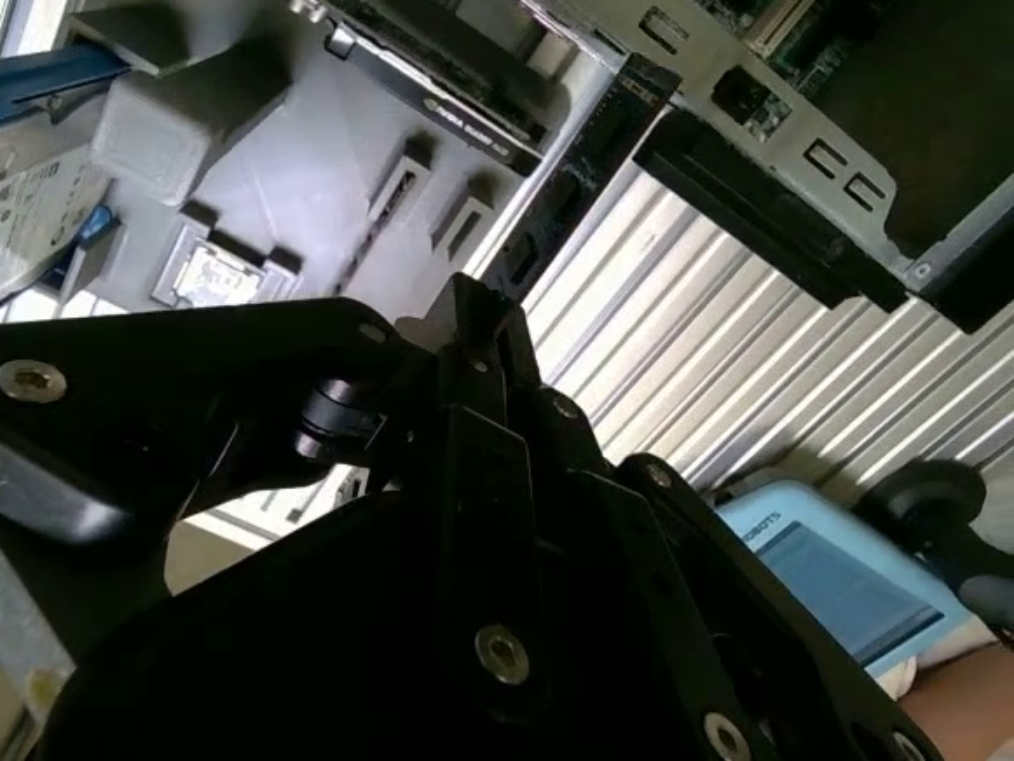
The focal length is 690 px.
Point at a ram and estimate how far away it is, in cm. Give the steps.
Location: (596, 152)
Edges: (498, 286), (658, 65)
Apparent size = sqrt((658 - 498)^2 + (286 - 65)^2) = 273 px
Physical size ≈ 5.4 cm
Depth = focal length * physical size / apparent size = 690 * 5.4 / 273 = 13.6 cm
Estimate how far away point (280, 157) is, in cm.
32.9
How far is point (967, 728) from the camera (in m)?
0.640
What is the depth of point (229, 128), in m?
0.216
